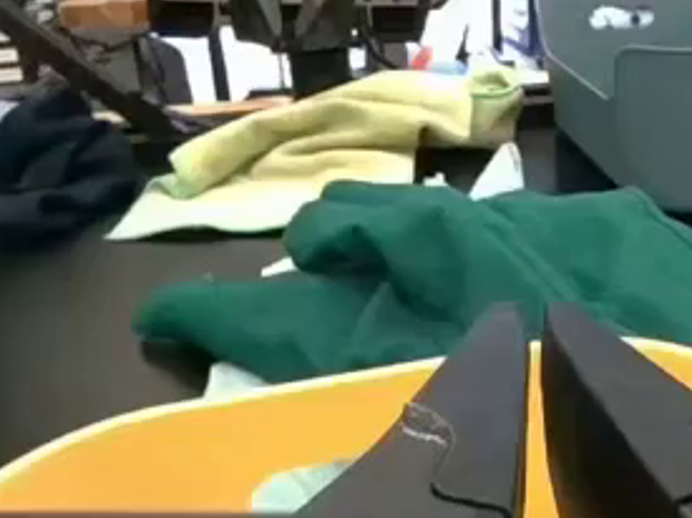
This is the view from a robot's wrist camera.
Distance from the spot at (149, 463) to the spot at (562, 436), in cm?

13.3 cm

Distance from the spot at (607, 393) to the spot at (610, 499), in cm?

1.0 cm

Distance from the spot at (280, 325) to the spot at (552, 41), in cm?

44.4 cm

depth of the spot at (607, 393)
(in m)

0.077 m

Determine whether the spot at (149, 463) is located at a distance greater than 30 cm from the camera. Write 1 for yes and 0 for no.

0

